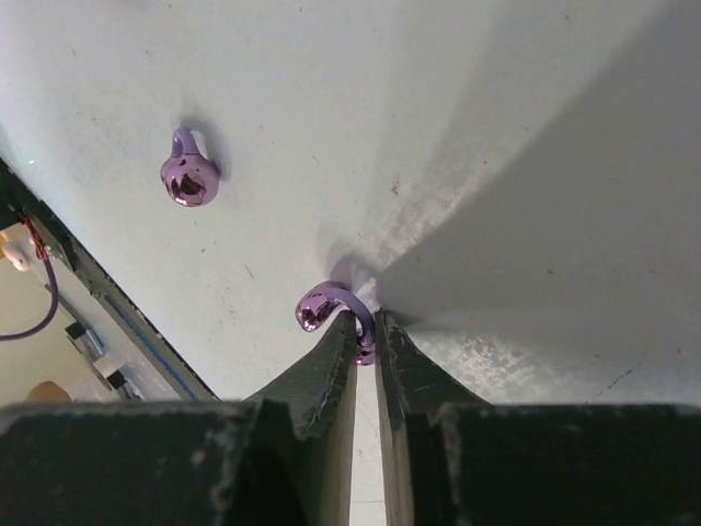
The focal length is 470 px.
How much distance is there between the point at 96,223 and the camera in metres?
0.348

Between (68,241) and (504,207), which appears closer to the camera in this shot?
(504,207)

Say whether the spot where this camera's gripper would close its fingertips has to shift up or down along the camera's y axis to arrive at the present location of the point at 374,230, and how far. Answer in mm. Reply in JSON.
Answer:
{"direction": "up", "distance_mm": 26}

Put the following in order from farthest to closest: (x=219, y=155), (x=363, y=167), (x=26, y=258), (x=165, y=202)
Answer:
(x=26, y=258) > (x=165, y=202) > (x=219, y=155) > (x=363, y=167)

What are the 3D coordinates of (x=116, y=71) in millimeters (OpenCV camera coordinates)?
(-90, -73, 184)

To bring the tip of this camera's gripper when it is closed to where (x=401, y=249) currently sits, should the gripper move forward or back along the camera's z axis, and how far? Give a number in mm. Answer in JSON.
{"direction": "back", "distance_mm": 24}

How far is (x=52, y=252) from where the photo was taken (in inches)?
19.57

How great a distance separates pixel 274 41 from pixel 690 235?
9.7 cm

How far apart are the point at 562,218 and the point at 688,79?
0.031 m

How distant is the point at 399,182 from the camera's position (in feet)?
0.366

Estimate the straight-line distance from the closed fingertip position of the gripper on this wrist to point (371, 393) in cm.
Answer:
5.0

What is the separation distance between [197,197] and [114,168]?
0.110 metres

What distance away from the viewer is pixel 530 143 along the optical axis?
8.3 centimetres

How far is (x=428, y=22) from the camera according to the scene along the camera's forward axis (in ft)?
0.275

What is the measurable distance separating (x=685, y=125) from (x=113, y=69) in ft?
0.629

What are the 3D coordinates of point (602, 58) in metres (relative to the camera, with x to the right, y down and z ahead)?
(0.037, -0.030, 0.068)

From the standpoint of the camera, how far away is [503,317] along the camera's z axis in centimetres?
11.3

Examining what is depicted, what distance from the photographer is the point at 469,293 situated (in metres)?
0.116

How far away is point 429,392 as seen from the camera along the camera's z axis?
0.266ft

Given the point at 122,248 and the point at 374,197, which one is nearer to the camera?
the point at 374,197

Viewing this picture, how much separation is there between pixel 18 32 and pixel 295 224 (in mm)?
193

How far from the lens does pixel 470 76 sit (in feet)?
0.276

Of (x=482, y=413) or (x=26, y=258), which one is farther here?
(x=26, y=258)

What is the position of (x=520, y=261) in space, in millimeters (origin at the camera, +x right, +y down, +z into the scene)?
(36, 0, 99)

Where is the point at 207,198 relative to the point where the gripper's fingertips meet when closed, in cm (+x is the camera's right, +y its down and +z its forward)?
(-5.7, -4.1, 2.2)

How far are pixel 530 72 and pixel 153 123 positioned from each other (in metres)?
0.155

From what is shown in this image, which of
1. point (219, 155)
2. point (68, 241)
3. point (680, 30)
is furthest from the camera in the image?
point (68, 241)
